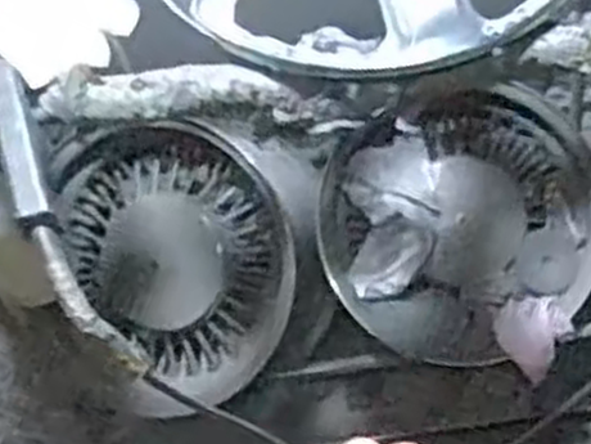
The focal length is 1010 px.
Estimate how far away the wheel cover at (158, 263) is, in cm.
127.9
